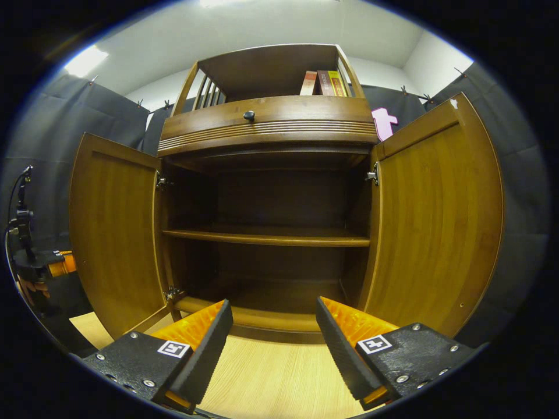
Estimate the camera's range to the spot at x=317, y=345. Measure in m.
~0.418 metres
What is the distance between the camera and the spot at x=146, y=144, in m?
~0.929 metres
Answer this for the image: the spot at x=382, y=233 closer to the camera than the spot at x=198, y=243?
yes
what is distance of the spot at x=201, y=264 to the camera
Measure in m.
~0.669 metres
I'd like to know which is nearer the camera: the spot at x=281, y=242 or the spot at x=196, y=262.
the spot at x=281, y=242
